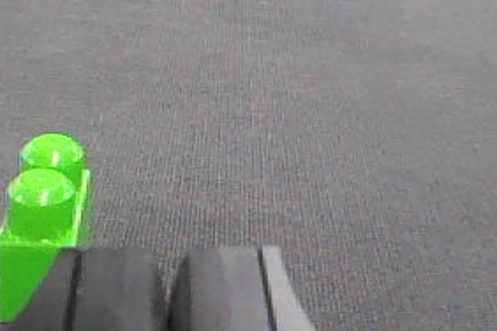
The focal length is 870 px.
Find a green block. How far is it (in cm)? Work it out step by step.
Position in the image: (50, 194)
Endpoints: (5, 223), (85, 236)
Apparent size = √((85 - 5)² + (236 - 223)²) = 81 px
Actual size ≈ 3.4 cm
Distance from the camera = focal length × actual size / apparent size = 870 × 3.4 / 81 = 36.5 cm
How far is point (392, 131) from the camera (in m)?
0.53
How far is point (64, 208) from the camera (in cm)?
34.2
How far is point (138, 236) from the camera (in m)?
0.41
